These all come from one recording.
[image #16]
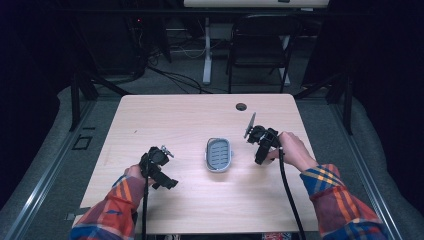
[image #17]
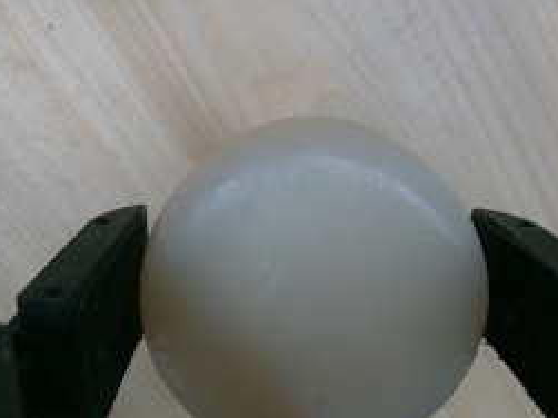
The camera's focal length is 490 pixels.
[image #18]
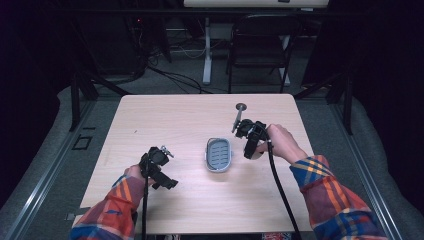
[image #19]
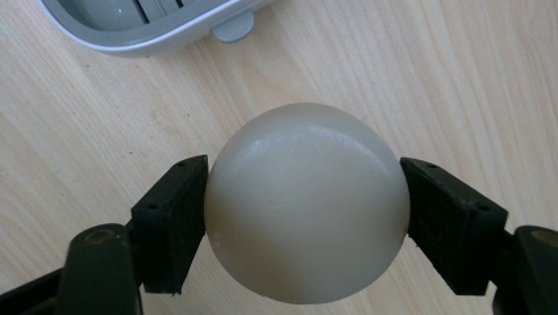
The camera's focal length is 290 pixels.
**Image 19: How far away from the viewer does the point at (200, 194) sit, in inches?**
Around 3.4in.

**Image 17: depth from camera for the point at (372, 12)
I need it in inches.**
Around 6.2in.

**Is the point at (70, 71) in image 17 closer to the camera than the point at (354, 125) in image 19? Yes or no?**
No.

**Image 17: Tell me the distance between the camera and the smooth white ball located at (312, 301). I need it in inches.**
Around 3.0in.

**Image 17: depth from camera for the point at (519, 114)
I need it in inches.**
Around 6.8in.

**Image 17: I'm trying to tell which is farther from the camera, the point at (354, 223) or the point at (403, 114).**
The point at (403, 114).

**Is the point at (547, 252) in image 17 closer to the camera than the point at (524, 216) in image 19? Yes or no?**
Yes.

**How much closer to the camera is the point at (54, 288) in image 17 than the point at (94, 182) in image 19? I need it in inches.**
4.4in.

